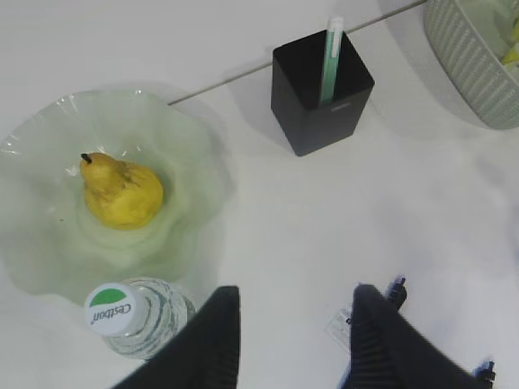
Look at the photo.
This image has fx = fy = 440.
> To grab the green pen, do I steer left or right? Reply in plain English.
Confirmed: right.
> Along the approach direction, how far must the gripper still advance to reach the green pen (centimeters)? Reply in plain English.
Roughly 35.1 cm ahead of the tips.
